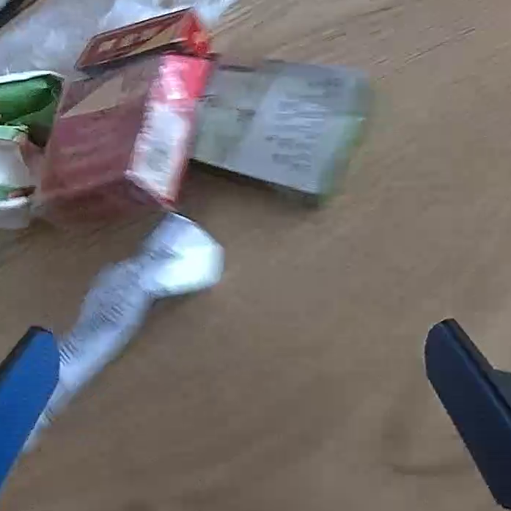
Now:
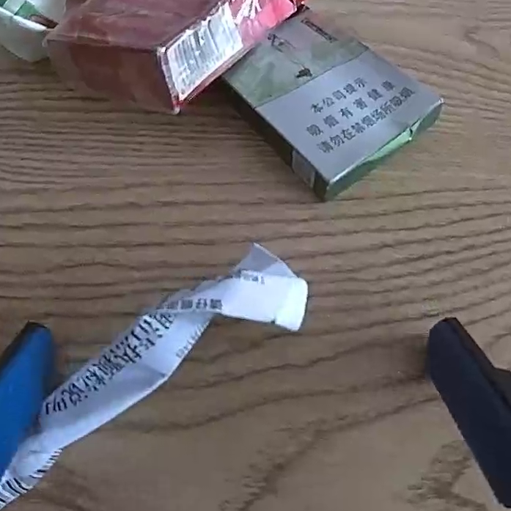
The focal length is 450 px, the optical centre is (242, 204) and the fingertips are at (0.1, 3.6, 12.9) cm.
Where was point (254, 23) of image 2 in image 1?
[184, 100]
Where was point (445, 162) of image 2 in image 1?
[397, 115]
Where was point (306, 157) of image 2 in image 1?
[286, 185]
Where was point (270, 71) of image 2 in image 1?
[217, 128]
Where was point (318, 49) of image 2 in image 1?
[244, 84]
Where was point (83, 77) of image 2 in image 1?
[76, 219]
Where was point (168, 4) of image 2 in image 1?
[109, 125]
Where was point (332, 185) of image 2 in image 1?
[320, 194]
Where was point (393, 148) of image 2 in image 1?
[352, 135]
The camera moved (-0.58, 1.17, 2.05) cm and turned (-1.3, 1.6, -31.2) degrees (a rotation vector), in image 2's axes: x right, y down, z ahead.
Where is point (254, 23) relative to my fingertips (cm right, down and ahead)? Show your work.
Same point in image 1: (184, 100)
Lens distortion: too large to triangulate
Depth: about 15.0 cm
Right of the camera: about 0.4 cm
Down from the camera: about -6.4 cm
From the fingertips = (right, down, depth) - fingertips = (0.4, -6.4, 15.0) - (0.1, 3.6, 12.9) = (0.3, -10.0, 2.1) cm
Would closing now pinch that exact spot? no
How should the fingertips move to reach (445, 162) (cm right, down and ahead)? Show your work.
Same point in image 1: (397, 115)
Lens distortion: too large to triangulate
Depth: about 14.8 cm
Right of the camera: about 7.2 cm
Down from the camera: about -1.5 cm
From the fingertips = (right, down, depth) - fingertips = (7.2, -1.5, 14.8) - (0.1, 3.6, 12.9) = (7.1, -5.1, 1.9) cm
Would closing now pinch that exact spot? no
